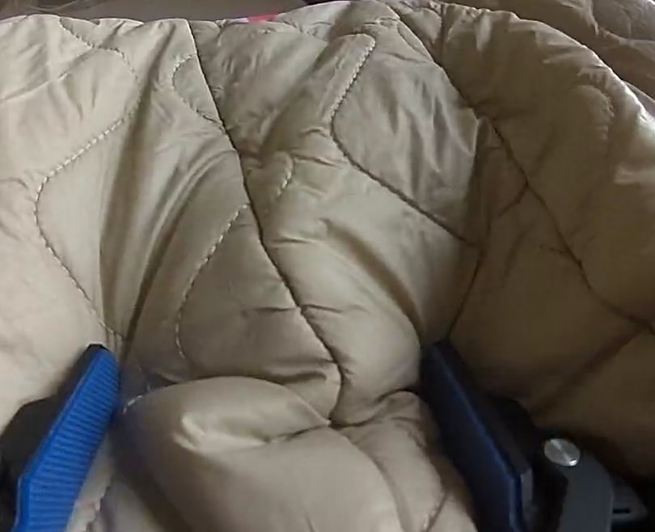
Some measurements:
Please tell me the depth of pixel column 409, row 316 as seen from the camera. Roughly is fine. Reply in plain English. The z-distance from the camera to pixel column 409, row 316 is 10 cm.
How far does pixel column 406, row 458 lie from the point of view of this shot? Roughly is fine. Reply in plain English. The image puts pixel column 406, row 458 at a depth of 8 cm.
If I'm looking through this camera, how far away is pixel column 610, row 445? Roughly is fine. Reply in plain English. Pixel column 610, row 445 lies at roughly 8 cm from the camera.
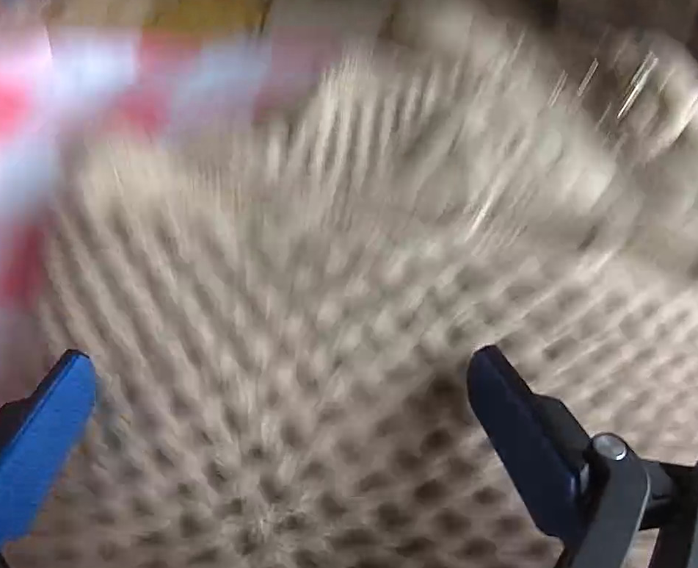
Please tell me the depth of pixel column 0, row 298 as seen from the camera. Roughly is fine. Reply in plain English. The z-distance from the camera to pixel column 0, row 298 is 17 cm.
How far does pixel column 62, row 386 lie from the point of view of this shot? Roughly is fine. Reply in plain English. The image puts pixel column 62, row 386 at a depth of 9 cm.
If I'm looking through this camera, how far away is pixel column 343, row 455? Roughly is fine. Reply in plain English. Pixel column 343, row 455 lies at roughly 12 cm from the camera.
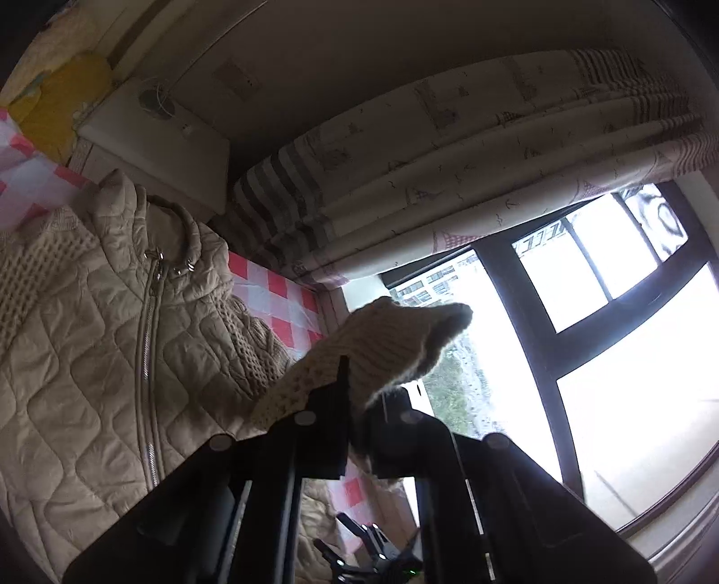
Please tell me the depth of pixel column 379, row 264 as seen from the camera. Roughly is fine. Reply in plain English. The z-distance from the camera to pixel column 379, row 264 is 72 cm.
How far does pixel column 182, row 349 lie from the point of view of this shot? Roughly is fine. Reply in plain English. The image puts pixel column 182, row 349 at a depth of 29 cm.
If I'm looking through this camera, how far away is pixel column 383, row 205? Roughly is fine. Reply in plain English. Pixel column 383, row 205 lies at roughly 77 cm from the camera.
